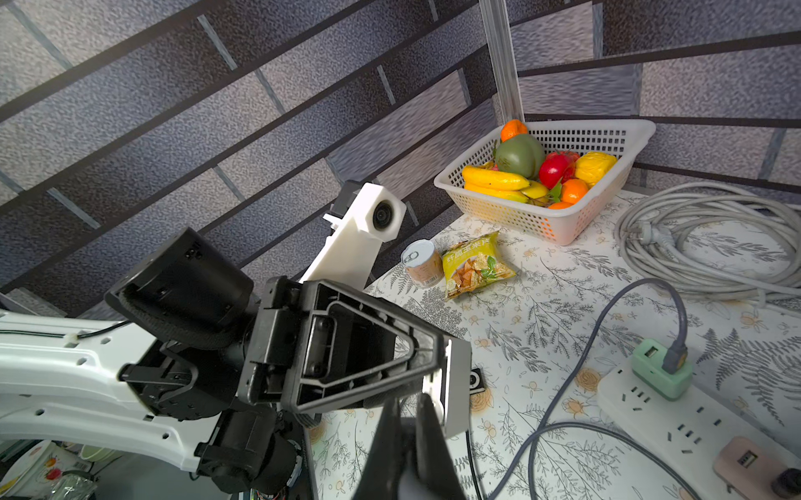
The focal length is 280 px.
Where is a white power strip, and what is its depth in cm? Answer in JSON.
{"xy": [685, 429], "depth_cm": 26.5}
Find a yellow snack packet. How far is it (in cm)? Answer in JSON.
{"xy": [474, 268], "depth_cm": 51.1}
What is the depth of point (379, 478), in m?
0.062
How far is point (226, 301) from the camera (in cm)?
19.1
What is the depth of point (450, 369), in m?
0.129
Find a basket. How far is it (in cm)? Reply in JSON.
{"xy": [618, 138], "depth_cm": 52.9}
